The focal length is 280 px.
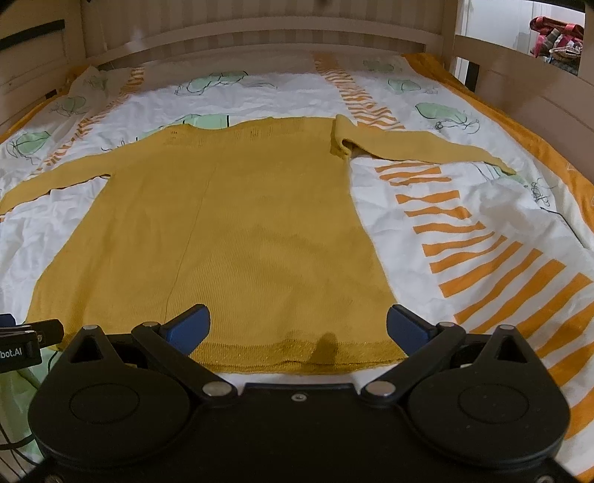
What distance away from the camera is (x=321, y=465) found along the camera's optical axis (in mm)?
37

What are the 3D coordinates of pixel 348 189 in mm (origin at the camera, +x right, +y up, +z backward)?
(60, 69, -344)

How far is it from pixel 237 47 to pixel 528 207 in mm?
1285

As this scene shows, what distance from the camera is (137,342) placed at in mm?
74

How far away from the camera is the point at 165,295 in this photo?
22.9cm

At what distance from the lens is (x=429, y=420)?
0.043 metres

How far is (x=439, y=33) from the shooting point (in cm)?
95.0

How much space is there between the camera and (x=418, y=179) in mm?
364

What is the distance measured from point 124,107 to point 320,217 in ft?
2.907

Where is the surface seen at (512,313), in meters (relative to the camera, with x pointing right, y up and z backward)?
(0.168, -0.055, -0.168)

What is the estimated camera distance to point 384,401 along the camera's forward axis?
0.171ft

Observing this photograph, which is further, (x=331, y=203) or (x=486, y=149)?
(x=486, y=149)

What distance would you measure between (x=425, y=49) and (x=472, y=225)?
121.5 centimetres

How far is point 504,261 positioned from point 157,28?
5.166 ft

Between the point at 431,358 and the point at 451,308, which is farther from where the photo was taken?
the point at 451,308

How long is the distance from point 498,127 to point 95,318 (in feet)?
2.860

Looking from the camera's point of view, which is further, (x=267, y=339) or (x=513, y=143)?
(x=513, y=143)

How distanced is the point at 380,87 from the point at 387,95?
54 millimetres

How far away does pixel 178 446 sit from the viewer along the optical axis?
3.8 centimetres

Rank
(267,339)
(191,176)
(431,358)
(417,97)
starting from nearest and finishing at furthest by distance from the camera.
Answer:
(431,358) < (267,339) < (191,176) < (417,97)

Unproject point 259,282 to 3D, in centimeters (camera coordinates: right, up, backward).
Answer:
(-3.6, -3.4, -23.8)

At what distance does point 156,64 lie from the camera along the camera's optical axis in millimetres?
983

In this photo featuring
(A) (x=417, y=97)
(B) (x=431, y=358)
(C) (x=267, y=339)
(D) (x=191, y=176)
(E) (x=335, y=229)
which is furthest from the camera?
(A) (x=417, y=97)
